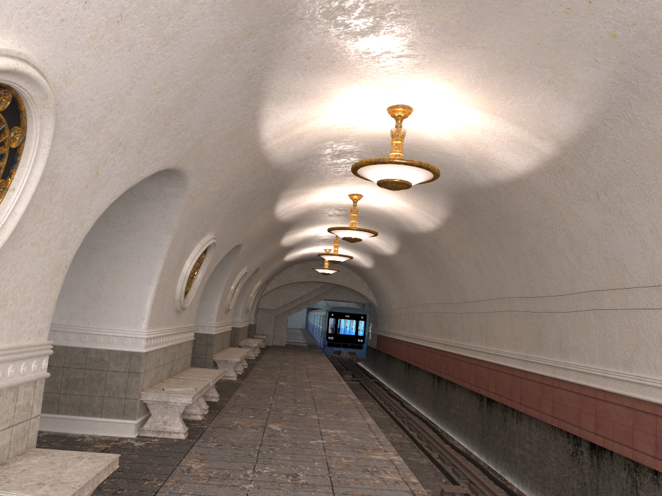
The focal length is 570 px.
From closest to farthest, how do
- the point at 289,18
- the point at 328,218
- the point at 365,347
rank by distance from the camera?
the point at 289,18
the point at 328,218
the point at 365,347

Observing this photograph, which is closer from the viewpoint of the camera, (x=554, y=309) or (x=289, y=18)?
(x=289, y=18)

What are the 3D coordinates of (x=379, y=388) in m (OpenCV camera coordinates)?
(1.74, 5.00, 20.39)

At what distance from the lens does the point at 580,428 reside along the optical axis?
7.52 metres

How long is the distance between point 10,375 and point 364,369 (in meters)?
27.0

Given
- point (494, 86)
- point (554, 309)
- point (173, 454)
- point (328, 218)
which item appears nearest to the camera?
point (494, 86)

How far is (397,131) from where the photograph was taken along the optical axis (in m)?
6.54

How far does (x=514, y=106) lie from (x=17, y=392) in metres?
5.01

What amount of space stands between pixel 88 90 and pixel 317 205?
29.5 feet

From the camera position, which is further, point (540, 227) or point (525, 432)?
point (525, 432)

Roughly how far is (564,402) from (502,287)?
2.58m

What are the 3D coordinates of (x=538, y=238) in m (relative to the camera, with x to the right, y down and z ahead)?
(2.89, -0.13, 7.98)

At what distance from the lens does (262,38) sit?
4269 millimetres

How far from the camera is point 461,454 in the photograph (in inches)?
465

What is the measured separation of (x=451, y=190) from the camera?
9.12 m

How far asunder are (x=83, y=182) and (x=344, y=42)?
241cm

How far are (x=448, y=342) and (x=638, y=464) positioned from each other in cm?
776

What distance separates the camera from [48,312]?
4.00 meters

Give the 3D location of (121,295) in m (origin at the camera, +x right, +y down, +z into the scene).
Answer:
(-2.49, 0.56, 6.80)

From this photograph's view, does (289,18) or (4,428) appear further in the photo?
(289,18)

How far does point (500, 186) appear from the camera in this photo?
7811mm

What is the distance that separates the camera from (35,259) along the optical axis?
3636 millimetres

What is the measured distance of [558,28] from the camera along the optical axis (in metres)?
4.39
